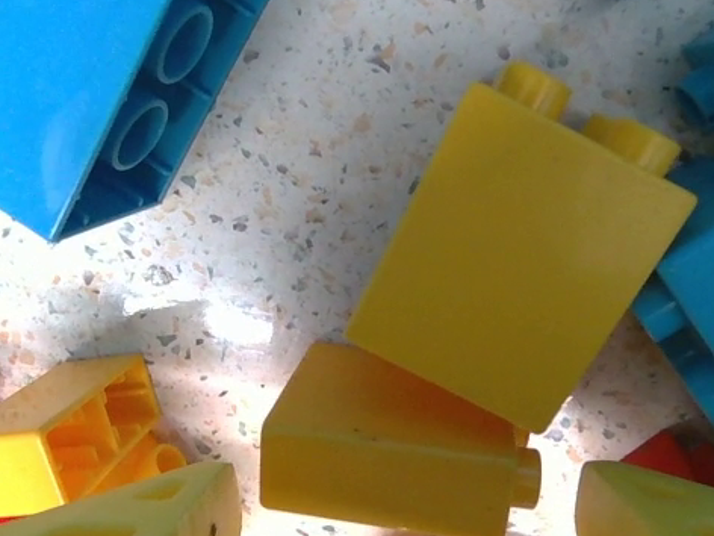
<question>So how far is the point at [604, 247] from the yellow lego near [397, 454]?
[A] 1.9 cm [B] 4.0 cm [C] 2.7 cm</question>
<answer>[B] 4.0 cm</answer>
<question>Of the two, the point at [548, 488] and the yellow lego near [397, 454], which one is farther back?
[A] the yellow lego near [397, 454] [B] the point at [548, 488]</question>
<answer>[B] the point at [548, 488]</answer>
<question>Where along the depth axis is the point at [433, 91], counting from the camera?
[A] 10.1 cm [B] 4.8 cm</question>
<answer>[A] 10.1 cm</answer>
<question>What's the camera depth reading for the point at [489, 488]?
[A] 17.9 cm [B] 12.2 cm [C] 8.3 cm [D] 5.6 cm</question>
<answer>[C] 8.3 cm</answer>
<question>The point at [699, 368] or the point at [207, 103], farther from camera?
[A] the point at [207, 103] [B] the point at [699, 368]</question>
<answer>[A] the point at [207, 103]</answer>
